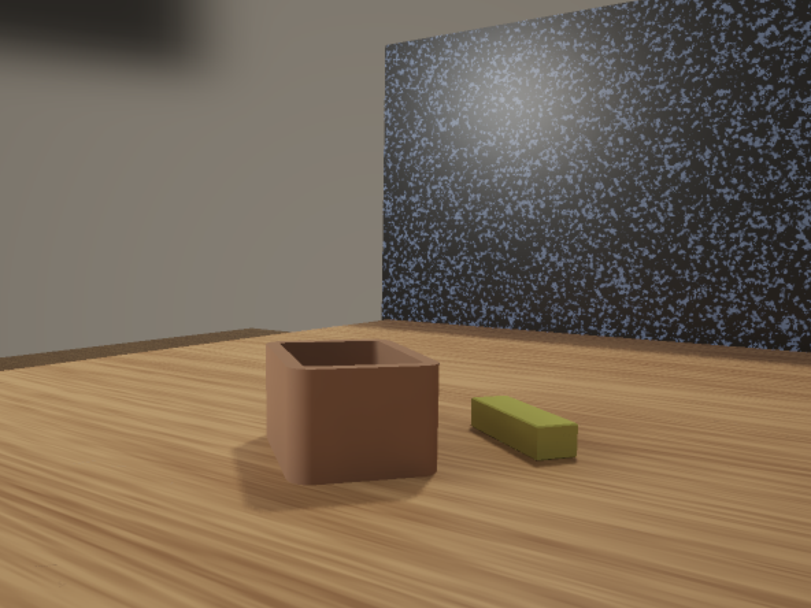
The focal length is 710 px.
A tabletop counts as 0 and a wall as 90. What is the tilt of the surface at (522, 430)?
89 deg

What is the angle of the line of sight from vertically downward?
86 deg

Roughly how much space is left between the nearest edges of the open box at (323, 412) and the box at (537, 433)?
4.9 centimetres

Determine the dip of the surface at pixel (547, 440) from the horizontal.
90 deg

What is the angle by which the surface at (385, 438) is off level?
90 deg

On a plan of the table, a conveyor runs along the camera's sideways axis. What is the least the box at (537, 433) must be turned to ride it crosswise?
21 deg

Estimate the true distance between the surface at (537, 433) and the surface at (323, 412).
11.3 centimetres

